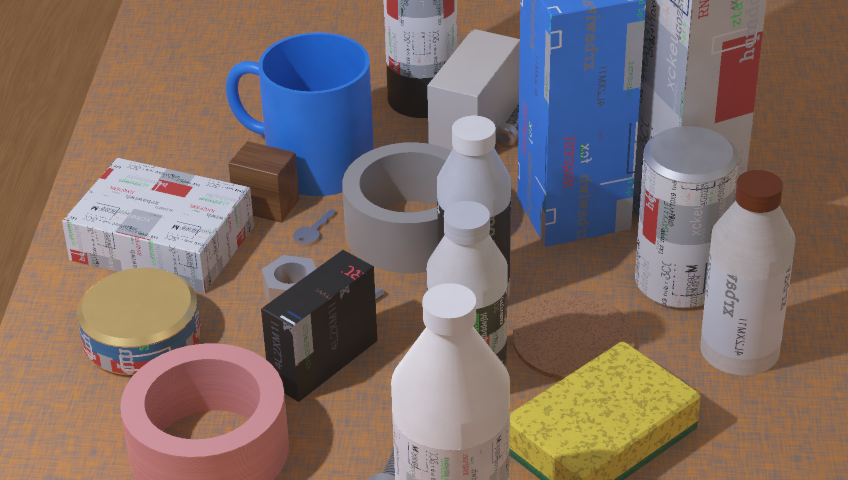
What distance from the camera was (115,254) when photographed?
1341mm

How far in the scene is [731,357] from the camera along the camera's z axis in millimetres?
1243

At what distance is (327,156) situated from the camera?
139.8 cm

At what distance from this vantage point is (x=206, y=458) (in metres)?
1.134

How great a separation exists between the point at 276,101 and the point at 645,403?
1.274 ft

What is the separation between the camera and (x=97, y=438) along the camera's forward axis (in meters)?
1.215

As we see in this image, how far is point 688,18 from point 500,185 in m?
0.172

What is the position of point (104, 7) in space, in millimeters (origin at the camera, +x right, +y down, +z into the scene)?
(-596, -433, 3338)

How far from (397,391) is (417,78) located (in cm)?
49.9

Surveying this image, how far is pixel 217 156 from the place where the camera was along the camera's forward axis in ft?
4.810

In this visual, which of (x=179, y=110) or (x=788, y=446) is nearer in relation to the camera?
(x=788, y=446)

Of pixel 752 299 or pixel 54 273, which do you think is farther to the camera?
pixel 54 273

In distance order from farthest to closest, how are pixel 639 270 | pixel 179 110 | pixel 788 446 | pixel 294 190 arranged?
pixel 179 110 → pixel 294 190 → pixel 639 270 → pixel 788 446

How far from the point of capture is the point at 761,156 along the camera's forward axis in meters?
1.451

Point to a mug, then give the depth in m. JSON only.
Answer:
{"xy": [312, 116], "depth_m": 1.373}

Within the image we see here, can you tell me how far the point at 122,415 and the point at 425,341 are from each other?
253mm

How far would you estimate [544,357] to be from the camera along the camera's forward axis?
126.3 centimetres

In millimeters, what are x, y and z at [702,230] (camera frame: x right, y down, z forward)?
(196, -7, 1257)
